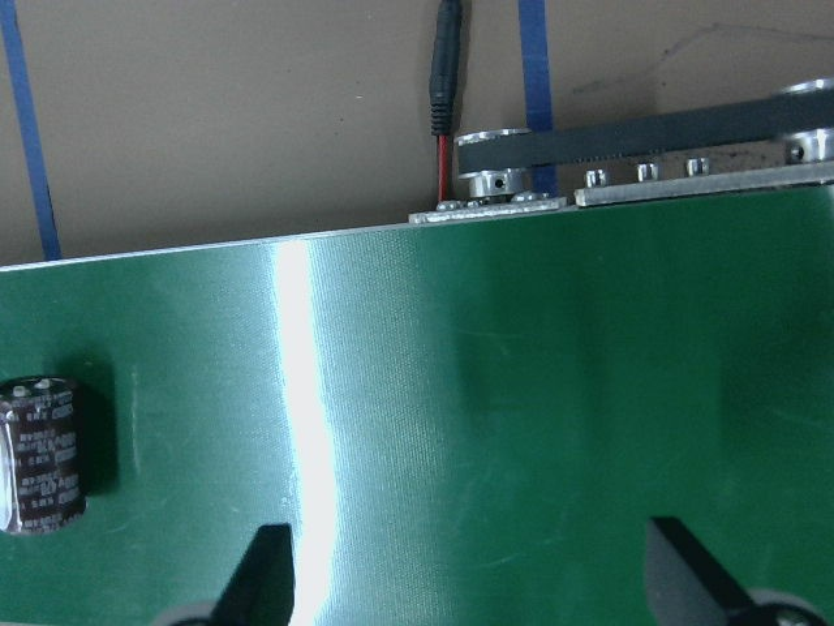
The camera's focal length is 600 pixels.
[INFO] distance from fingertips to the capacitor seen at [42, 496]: 16.5 centimeters
